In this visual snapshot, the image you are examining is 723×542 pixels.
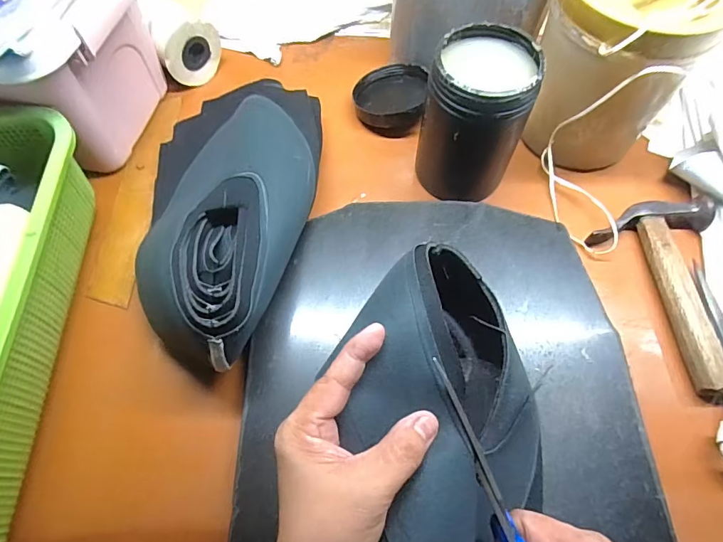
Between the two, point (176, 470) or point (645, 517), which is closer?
point (645, 517)

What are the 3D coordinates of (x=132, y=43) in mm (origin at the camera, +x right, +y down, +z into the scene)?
(-233, -231, 451)

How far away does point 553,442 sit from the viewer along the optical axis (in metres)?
0.343

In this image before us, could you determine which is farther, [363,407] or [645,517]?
[645,517]

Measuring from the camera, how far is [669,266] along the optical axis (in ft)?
1.328

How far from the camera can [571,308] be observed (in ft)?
1.282

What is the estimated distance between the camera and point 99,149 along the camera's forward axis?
455 mm

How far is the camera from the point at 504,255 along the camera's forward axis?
415 mm

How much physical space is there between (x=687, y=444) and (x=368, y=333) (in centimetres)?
29.7

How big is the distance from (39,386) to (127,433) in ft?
0.255

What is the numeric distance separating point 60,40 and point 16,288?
0.197 m

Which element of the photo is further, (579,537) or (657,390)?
(657,390)

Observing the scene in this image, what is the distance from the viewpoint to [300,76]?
54.2 centimetres

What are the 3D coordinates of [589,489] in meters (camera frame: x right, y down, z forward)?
(0.169, 0.162, 0.328)

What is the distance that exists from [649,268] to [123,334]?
0.494m

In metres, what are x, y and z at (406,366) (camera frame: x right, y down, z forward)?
(0.027, 0.057, 0.265)

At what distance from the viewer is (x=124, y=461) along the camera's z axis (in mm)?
369

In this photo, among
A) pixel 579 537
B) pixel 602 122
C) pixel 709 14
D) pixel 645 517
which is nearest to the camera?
pixel 579 537

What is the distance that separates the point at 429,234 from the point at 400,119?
0.143m

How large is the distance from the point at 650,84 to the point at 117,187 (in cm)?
53.2

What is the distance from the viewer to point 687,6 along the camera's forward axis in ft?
1.196

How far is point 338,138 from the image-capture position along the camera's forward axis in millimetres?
505

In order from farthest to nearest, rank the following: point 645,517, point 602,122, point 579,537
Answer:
point 602,122 > point 645,517 > point 579,537
